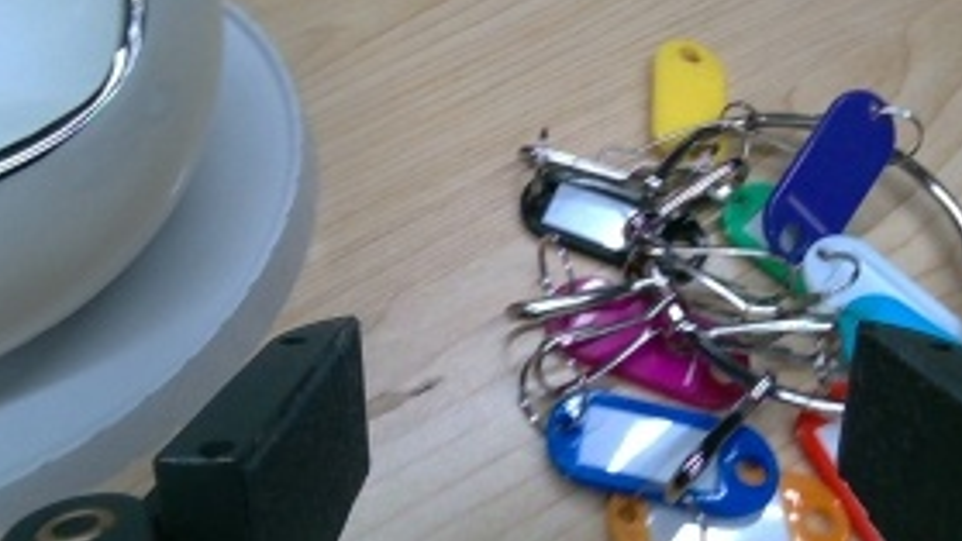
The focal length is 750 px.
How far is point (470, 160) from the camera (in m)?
0.197
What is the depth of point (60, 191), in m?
0.104
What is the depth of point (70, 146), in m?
0.102
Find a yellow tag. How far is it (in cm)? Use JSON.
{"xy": [687, 77], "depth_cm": 21.2}
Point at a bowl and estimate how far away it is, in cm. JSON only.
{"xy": [15, 32], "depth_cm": 15.8}
